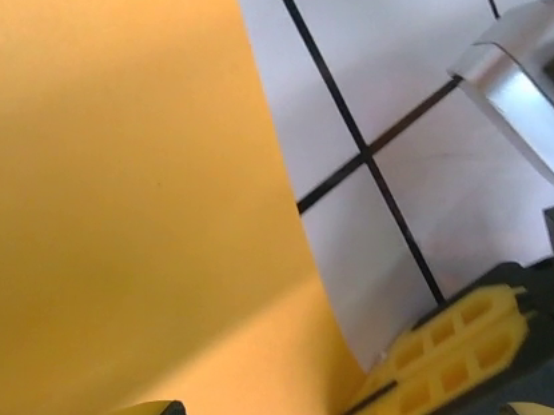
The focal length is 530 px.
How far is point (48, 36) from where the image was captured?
0.119 metres

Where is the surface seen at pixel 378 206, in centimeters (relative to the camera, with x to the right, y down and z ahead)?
(3.3, 0.0, 16.7)

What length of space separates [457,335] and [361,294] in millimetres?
33

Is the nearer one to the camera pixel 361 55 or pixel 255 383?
pixel 255 383

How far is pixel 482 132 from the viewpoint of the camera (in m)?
0.202

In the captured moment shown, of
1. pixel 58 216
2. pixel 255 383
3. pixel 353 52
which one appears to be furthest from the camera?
pixel 353 52

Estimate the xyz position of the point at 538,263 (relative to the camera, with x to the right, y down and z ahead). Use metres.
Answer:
(0.076, 0.016, 0.146)

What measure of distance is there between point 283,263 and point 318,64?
2.37 inches

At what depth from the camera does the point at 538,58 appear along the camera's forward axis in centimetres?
9.5

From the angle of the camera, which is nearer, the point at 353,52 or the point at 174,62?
the point at 174,62

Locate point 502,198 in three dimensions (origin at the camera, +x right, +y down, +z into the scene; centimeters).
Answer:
(9.1, -0.4, 20.6)

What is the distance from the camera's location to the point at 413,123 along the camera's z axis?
0.590 feet

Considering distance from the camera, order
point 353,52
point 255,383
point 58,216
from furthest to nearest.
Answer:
point 353,52, point 255,383, point 58,216

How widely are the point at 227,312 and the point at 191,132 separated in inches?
1.81

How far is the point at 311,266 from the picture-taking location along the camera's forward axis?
0.151 meters

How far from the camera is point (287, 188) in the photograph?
149 millimetres

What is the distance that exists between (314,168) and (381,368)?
6.3 cm

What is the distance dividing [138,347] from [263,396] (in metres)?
0.037

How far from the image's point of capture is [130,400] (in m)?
0.120

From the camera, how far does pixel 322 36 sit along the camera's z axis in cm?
16.0

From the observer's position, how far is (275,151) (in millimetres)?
148

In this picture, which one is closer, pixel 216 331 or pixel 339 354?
pixel 216 331
